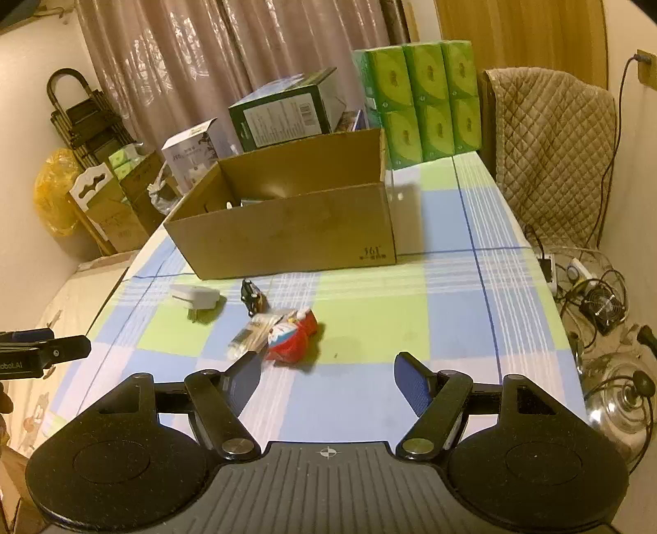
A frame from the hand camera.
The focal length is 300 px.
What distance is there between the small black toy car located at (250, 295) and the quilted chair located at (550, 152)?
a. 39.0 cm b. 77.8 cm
b.
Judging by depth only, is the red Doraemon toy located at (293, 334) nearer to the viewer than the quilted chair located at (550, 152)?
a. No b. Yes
b.
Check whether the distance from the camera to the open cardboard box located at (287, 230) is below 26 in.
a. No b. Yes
b.
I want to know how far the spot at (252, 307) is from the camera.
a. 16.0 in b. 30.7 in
a.
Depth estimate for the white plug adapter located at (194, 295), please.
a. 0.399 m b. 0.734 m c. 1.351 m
a.
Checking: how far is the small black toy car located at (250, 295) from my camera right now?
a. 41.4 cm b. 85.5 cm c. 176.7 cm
a.
